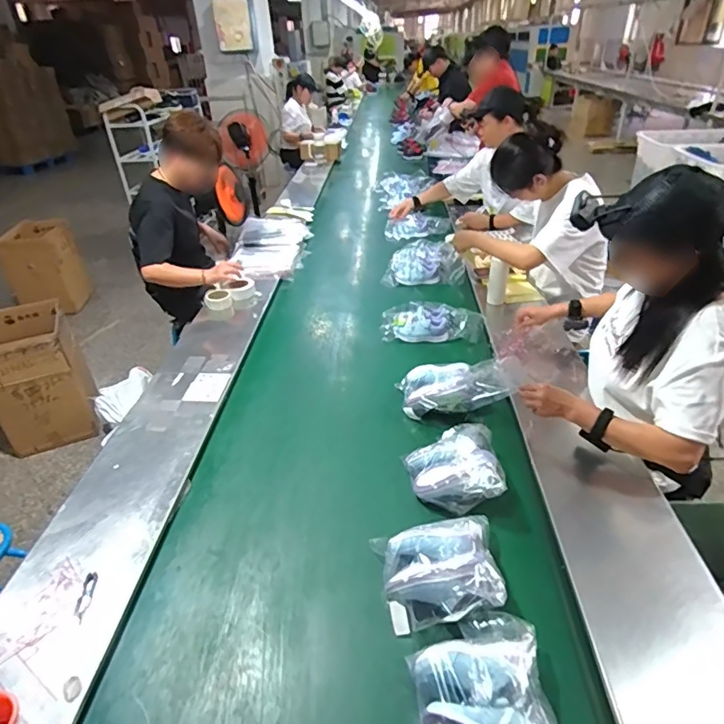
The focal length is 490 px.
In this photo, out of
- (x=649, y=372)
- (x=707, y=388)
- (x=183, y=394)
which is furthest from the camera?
(x=183, y=394)

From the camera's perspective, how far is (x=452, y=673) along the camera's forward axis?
72.0cm

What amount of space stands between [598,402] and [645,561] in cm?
36.2

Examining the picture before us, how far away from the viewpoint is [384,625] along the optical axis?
2.746ft

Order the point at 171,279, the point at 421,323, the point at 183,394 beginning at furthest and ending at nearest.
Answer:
the point at 171,279, the point at 421,323, the point at 183,394

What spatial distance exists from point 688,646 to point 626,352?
58.1cm

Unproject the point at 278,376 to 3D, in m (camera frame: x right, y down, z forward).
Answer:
(-0.257, 0.043, 1.507)

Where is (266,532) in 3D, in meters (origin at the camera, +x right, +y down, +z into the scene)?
(-0.199, 0.355, 1.019)

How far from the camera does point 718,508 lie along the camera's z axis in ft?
3.747

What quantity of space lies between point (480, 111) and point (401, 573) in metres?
2.057

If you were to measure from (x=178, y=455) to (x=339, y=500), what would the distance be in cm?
41.0

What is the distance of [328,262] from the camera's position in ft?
7.565

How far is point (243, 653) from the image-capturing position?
0.816 metres

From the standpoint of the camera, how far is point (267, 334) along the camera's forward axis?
1.698 meters

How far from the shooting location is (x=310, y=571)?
3.069ft

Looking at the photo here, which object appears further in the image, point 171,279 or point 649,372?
point 171,279

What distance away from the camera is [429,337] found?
1.600 metres

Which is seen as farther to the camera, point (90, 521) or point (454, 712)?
point (90, 521)

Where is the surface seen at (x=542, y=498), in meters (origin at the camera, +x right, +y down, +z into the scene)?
(0.394, 0.298, 1.071)

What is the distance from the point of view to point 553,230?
63.22 inches

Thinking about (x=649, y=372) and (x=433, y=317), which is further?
(x=433, y=317)

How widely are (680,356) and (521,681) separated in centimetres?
68.1

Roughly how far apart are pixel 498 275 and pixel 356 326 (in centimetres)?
52.0
